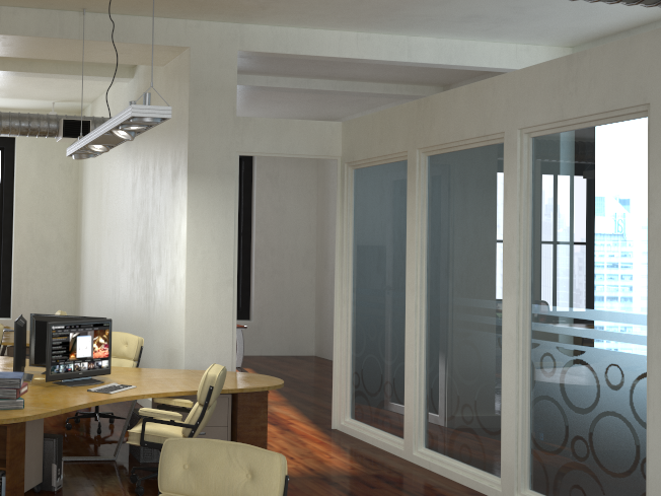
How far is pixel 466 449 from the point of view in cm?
834

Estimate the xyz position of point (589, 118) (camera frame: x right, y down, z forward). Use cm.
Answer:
(176, -92, 701)

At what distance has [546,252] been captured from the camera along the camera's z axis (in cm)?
747

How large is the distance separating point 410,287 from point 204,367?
233cm

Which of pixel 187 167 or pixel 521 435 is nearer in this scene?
pixel 521 435

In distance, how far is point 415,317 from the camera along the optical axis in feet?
29.4

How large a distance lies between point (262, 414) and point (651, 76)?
4067 mm

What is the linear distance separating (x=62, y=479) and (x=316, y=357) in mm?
10687

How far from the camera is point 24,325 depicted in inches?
305

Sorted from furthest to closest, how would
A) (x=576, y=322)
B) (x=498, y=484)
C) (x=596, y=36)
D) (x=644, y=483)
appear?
(x=596, y=36), (x=498, y=484), (x=576, y=322), (x=644, y=483)

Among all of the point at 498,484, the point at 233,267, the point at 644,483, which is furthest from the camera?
the point at 233,267

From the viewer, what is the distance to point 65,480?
7.22 meters

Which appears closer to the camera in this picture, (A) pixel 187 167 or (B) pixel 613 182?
(B) pixel 613 182

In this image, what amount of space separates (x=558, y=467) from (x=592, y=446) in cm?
41

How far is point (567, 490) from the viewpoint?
7246 millimetres

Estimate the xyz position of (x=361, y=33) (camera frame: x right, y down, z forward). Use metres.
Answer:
(0.33, -2.41, 10.50)

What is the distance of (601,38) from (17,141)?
9.43m

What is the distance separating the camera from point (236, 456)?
4.26m

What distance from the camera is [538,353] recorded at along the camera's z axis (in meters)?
7.54

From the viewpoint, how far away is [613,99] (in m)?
6.77

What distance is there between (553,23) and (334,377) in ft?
14.6

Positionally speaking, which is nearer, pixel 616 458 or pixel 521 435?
pixel 616 458

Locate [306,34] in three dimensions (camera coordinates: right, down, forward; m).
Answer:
(-0.26, -2.37, 10.21)
